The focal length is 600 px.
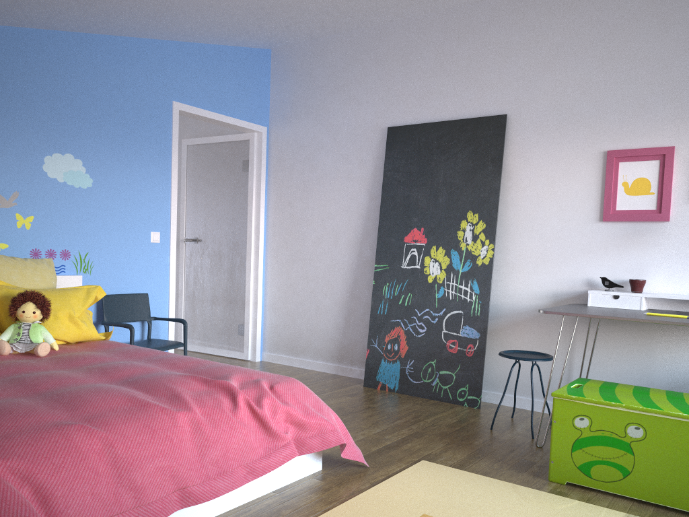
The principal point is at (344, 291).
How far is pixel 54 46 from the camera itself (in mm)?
3786

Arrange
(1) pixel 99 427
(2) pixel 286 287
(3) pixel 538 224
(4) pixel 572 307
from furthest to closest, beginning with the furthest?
(2) pixel 286 287 > (3) pixel 538 224 > (4) pixel 572 307 > (1) pixel 99 427

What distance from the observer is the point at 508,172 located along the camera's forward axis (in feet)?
13.5

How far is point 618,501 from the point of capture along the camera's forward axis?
2.56 m

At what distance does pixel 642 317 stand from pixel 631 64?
166 cm

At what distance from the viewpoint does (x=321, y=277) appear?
201 inches

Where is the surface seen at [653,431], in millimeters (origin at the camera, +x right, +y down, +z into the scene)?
(1296, 586, 2497)

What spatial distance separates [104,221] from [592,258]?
129 inches

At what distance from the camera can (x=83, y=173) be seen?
4.00 metres

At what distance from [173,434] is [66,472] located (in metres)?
0.40

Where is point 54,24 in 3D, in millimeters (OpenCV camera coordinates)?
(-1769, -1624, 3630)

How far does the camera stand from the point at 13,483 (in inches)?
65.2

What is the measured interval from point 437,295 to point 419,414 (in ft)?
2.96

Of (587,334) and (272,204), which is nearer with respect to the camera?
(587,334)

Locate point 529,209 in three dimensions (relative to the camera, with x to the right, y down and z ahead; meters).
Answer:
(1.26, -0.56, 4.03)

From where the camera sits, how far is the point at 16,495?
1.60 meters

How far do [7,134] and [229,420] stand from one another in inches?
98.9

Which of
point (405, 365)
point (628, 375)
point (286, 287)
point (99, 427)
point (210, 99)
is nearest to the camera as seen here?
point (99, 427)

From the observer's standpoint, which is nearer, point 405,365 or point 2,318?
point 2,318

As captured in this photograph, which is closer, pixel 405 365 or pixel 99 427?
pixel 99 427

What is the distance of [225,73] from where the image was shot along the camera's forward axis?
4939 millimetres

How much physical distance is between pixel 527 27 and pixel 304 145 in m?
2.03

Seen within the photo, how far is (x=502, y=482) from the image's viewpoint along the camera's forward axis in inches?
107
